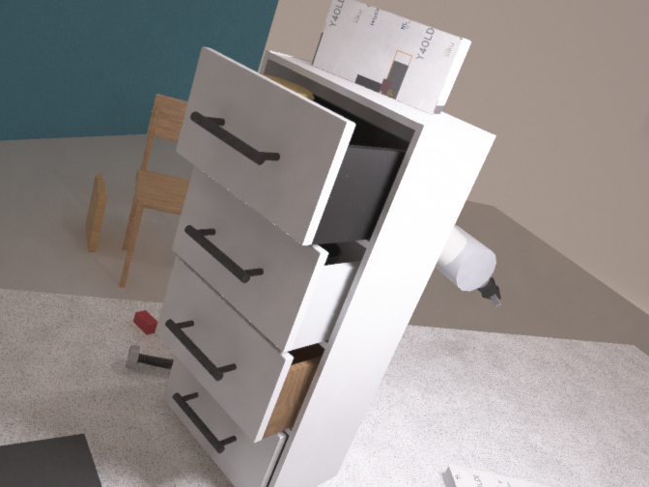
[request] What's the depth to pixel (200,75)? Reply in plain English.
[reply] Approximately 25.5 inches.
[request] Which one's further back, the box at (390,54) or the bolt at (147,359)? Reply in plain English.
[reply] The more distant is the bolt.
[request] The block at (145,322) — depth? Reply in plain English.
[reply] 41.1 inches or so.
[request] How far is the block at (145,322) to the box at (390,54)? Reply in plain English.
[reply] About 25.3 inches apart.
[request] For this photo, is pixel (254,251) or pixel (459,393) closer to the camera? Reply in plain English.
[reply] Pixel (254,251) is closer to the camera.
[request] Compute the depth of pixel (138,369) in camera coordinates. Reply in plain English.
[reply] About 37.7 inches.
[request] What's the depth to pixel (281,359)? Reply in plain English.
[reply] 25.7 inches from the camera.
[request] Estimate the camera's range to pixel (50,472). Reply in plain English.
[reply] Approximately 27.5 inches.
